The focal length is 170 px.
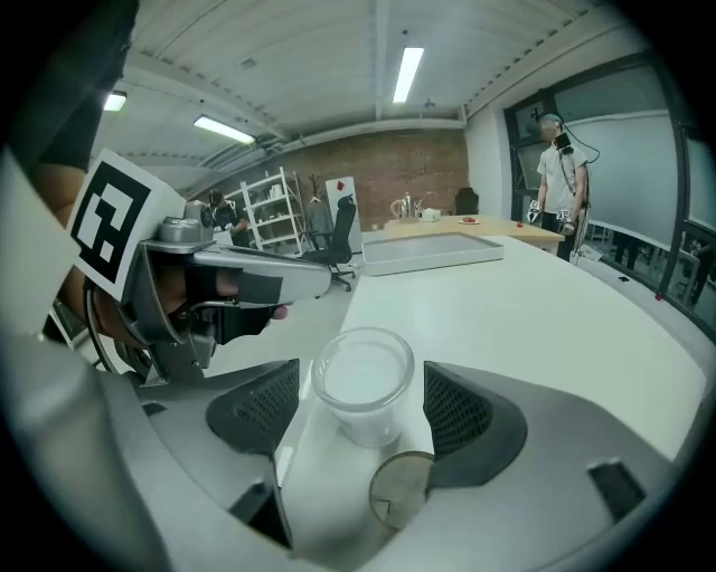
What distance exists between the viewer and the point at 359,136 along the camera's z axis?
2.843m

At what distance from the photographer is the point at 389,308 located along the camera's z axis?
0.264 meters

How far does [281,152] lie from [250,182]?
1.187 meters

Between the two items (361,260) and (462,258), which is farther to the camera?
(361,260)

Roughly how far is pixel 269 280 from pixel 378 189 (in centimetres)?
375.9

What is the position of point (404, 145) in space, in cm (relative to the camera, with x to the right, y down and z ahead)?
(94.6, -278.9, 284.3)

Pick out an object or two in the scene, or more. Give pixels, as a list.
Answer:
- small round grey disc (402,489)
- clear glass cup (364,384)

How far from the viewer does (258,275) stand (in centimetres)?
10.5

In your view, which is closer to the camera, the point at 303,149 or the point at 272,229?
the point at 303,149

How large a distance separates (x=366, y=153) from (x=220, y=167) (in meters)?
3.206

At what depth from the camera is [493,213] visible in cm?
243.7

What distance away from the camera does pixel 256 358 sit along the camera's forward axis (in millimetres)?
1272

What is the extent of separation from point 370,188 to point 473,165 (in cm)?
221.5

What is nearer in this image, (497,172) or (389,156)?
(497,172)

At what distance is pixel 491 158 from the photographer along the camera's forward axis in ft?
6.732

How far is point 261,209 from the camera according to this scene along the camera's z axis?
11.479 feet

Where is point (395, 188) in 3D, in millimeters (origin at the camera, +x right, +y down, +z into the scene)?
(782, -1967, 3240)

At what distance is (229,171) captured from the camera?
3087mm
